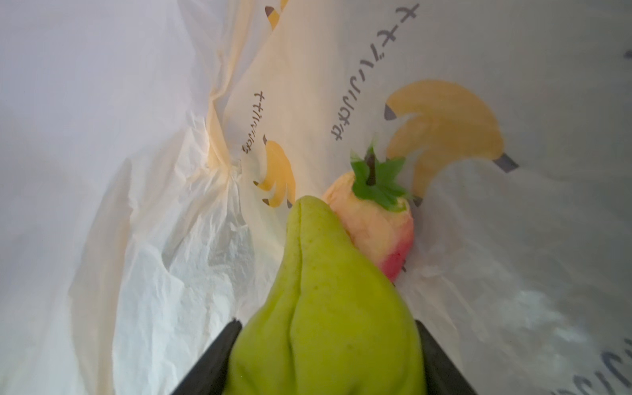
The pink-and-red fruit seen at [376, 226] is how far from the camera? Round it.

It's about 4 inches away.

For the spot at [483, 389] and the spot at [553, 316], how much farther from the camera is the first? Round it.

Close to 1 inch.

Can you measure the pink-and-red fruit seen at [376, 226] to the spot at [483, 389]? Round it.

About 3 inches.

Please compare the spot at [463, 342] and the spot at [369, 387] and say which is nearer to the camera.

The spot at [369, 387], it seems.

